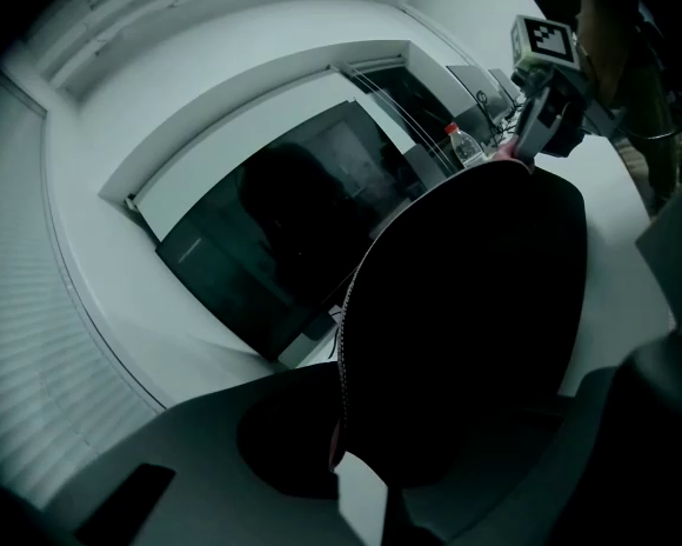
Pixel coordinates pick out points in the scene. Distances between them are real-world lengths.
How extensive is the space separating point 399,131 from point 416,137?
0.787 ft

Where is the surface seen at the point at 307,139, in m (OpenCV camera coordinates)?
(-0.080, -0.312, 0.354)

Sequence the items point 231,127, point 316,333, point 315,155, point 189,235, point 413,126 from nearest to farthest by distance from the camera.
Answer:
point 189,235, point 315,155, point 316,333, point 231,127, point 413,126

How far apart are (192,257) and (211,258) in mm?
43

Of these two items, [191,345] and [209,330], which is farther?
[209,330]

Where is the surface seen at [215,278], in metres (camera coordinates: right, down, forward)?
(-0.262, 0.011, 0.329)

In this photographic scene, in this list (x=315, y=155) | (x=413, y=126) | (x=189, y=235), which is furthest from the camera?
(x=413, y=126)

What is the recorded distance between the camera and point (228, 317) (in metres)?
0.343

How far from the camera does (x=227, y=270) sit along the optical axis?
1.101ft

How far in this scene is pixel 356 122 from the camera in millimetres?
382

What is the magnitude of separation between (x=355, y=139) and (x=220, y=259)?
0.426 m

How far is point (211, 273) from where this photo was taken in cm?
32.5

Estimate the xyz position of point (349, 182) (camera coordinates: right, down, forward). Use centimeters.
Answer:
(2.0, -21.5, 39.5)

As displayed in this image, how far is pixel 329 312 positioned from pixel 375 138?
0.502 meters

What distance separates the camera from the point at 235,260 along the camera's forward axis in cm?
33.9

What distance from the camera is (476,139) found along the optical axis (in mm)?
686

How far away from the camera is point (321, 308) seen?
406mm

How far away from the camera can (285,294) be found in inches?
14.83

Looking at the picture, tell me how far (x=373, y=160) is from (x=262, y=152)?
0.875 feet

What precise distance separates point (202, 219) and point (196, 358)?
37.3 cm

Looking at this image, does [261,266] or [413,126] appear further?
[413,126]

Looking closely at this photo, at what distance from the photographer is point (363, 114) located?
0.384 meters
